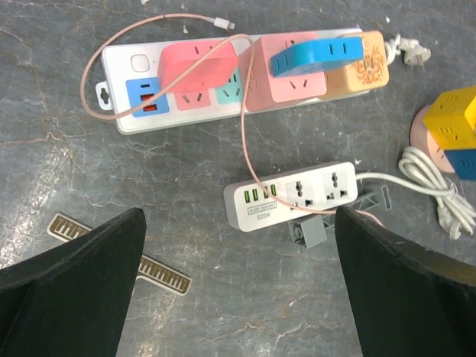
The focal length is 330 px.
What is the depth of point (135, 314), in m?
0.333
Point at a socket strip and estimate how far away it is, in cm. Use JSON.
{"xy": [317, 188], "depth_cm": 37.7}
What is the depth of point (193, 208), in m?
0.354
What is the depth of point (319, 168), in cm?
37.7
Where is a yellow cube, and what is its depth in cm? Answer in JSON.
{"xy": [457, 110], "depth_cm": 40.0}
